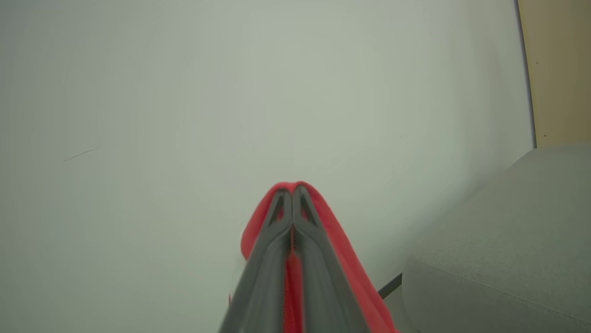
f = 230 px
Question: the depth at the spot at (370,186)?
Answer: I'd say 869 mm.

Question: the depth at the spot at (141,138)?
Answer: I'd say 565 mm.

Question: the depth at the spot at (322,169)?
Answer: I'd say 783 mm.

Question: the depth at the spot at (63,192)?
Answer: I'd say 501 mm.

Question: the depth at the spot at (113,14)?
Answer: I'd say 450 mm.

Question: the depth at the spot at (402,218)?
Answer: I'd say 950 mm.

